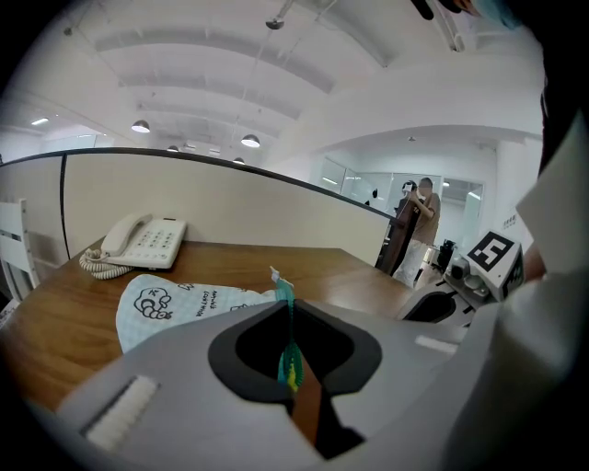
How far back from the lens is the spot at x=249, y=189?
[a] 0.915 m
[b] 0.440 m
b
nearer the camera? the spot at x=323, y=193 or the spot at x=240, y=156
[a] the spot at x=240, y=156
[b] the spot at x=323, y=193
b
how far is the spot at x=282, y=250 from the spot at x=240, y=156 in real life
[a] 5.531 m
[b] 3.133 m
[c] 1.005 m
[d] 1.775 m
a
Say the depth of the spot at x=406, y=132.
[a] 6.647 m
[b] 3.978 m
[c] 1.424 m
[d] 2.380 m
c
